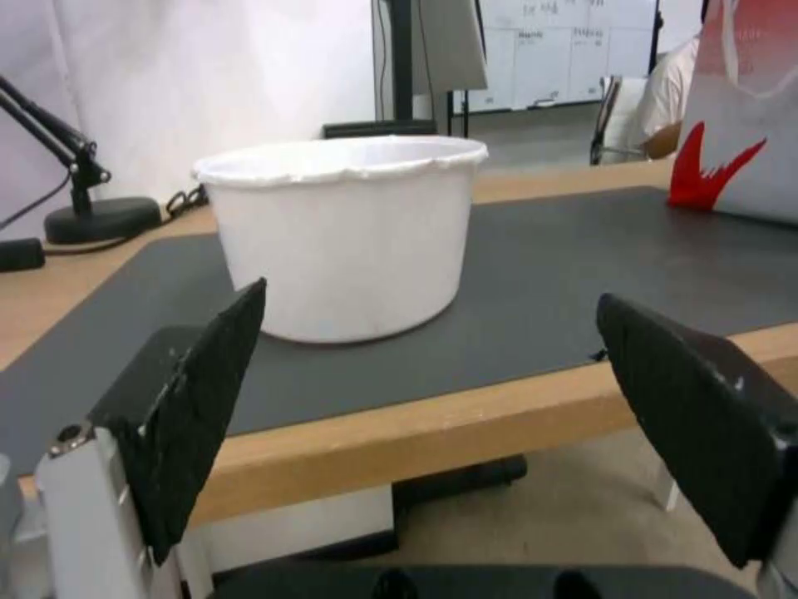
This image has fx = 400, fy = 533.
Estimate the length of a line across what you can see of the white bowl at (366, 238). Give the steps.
True size ≈ 17.8 cm
Edge pixels: (224, 248), (465, 232)
Size in pixels = √((465 - 224)² + (248 - 232)²) = 242 px
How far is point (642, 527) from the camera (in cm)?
110.5
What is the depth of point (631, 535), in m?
1.089
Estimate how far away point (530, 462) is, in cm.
132.3
